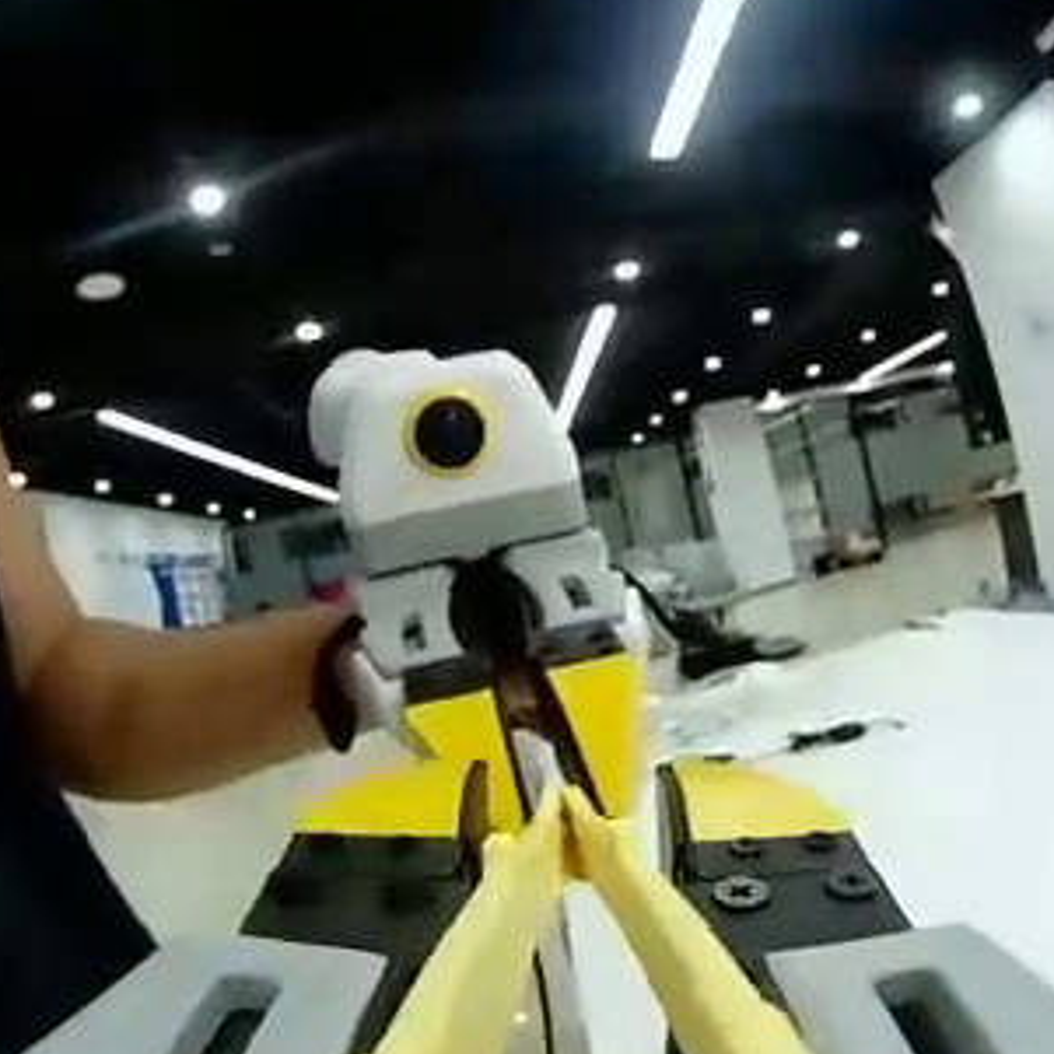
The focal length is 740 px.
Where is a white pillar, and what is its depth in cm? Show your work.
Pixel: (737, 456)
Endpoints: (720, 405), (765, 586)
Size in pixels = √((765 − 720)² + (586 − 405)²) = 187 px
Physical size ≈ 138.7 cm
Distance from the camera = focal length × physical size / size in pixels = 740 × 138.7 / 187 = 548.9 cm
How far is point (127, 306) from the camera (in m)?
3.387
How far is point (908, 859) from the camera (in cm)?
67.3
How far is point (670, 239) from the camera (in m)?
3.894
